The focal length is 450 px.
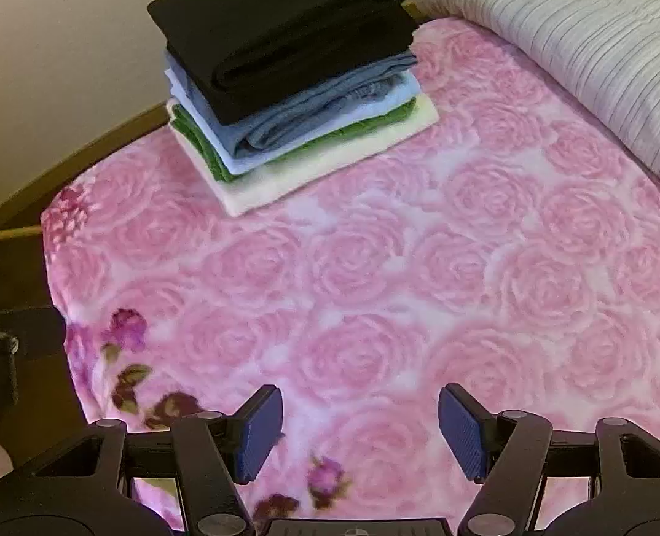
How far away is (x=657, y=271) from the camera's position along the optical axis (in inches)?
18.87

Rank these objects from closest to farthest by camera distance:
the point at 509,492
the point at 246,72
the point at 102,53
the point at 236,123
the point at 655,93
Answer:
the point at 509,492
the point at 246,72
the point at 236,123
the point at 655,93
the point at 102,53

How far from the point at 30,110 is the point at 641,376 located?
5.313 feet

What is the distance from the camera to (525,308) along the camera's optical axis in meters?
0.472

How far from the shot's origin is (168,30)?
440 mm

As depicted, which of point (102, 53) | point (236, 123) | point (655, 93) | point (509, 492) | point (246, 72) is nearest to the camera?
point (509, 492)

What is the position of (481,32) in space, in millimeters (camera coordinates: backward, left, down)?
(-733, -270, -432)

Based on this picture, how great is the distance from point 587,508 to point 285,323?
0.451 meters

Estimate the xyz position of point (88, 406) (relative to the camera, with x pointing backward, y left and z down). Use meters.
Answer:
(-0.454, 0.274, 0.153)

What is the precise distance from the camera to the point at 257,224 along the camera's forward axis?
56.4 centimetres

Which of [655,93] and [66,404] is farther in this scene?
[66,404]

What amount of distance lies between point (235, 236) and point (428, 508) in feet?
1.227

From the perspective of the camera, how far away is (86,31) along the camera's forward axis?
111.0 centimetres

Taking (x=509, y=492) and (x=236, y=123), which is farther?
(x=236, y=123)

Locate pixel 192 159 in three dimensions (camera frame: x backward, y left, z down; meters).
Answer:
(-0.606, 0.189, -0.150)

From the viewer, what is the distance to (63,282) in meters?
0.536

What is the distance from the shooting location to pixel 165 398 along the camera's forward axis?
0.457 meters

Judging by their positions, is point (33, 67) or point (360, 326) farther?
point (33, 67)

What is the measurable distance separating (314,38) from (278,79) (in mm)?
54

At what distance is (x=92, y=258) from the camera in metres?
0.551

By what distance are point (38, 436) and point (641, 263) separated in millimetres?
1296

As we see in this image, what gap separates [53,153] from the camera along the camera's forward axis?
133.8cm

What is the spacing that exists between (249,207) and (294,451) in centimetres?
29.3
